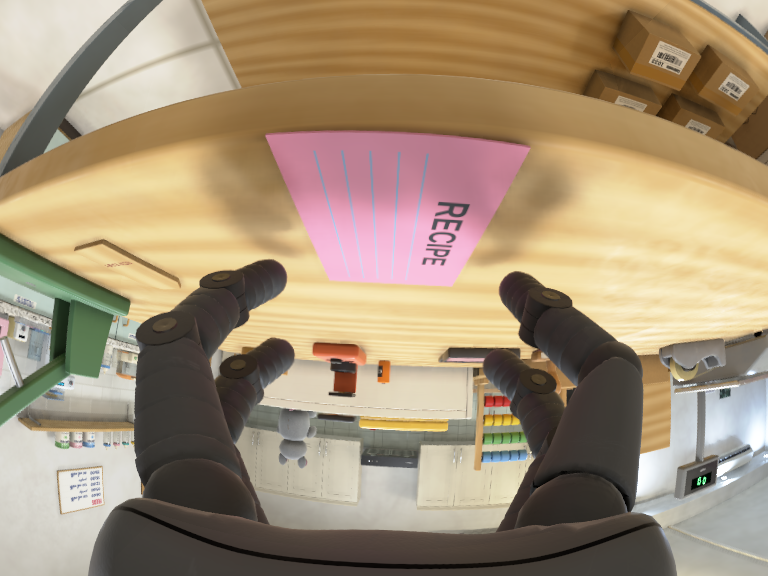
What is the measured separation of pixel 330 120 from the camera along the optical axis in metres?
0.088

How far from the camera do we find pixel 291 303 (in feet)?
0.907

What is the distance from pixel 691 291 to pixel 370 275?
25.6 centimetres

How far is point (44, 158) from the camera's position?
4.14 inches

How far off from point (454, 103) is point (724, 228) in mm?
151

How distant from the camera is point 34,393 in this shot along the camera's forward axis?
7.35 inches

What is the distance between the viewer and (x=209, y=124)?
0.093 meters

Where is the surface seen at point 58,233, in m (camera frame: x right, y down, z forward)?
(-0.219, -0.037, 0.146)

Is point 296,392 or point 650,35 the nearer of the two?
point 650,35

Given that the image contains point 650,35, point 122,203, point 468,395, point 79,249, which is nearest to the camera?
point 122,203

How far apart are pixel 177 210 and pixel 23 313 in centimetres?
146.0

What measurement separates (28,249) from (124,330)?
166.4cm

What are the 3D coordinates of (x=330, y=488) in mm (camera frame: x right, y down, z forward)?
(-595, 2231, 3229)

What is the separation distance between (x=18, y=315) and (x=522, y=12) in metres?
1.826

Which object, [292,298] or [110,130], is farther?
[292,298]

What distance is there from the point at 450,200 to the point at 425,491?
3.823 m

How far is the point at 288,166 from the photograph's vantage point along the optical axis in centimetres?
9.9

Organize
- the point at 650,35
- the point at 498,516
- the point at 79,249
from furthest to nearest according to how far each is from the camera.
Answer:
the point at 498,516
the point at 650,35
the point at 79,249

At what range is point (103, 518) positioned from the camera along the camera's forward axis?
1410 mm

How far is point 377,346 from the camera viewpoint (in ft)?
1.625

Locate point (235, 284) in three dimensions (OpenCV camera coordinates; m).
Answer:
(-0.048, -0.001, 0.101)

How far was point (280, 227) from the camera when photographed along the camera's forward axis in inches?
5.72
